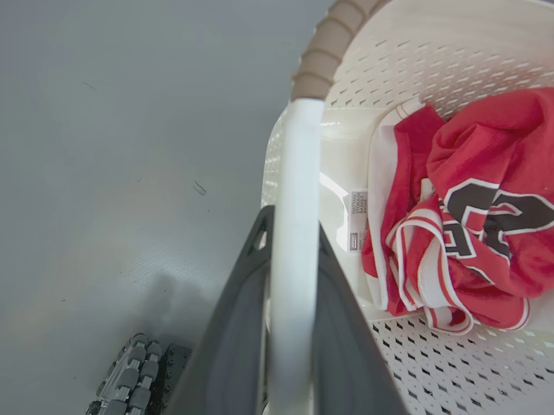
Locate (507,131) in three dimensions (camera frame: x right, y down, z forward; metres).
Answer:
(0.129, -0.042, 0.152)

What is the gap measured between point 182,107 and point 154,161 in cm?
5.3

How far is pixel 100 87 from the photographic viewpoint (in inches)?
9.21

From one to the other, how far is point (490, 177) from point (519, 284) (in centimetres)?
7.9

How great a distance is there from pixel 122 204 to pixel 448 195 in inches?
9.83

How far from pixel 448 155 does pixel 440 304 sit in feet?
0.324

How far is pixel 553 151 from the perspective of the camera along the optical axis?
0.137 m

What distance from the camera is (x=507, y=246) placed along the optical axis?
0.573 feet

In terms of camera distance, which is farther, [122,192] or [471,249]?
[122,192]

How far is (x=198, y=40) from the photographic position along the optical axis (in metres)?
0.242

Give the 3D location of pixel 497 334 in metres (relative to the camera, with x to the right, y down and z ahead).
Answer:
(0.167, 0.097, 0.210)

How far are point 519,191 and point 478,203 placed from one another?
0.022 meters

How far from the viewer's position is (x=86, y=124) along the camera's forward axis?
23.7 cm

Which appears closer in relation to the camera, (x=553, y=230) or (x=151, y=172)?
(x=553, y=230)

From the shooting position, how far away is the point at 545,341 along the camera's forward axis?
0.205 metres

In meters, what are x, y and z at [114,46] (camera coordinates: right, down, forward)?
(-0.140, -0.138, 0.233)

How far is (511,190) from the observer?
6.18 inches

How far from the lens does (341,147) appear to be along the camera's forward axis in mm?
230

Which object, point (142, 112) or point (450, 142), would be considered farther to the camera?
point (142, 112)

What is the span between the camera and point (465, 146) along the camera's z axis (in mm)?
155

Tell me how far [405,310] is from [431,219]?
0.248 feet
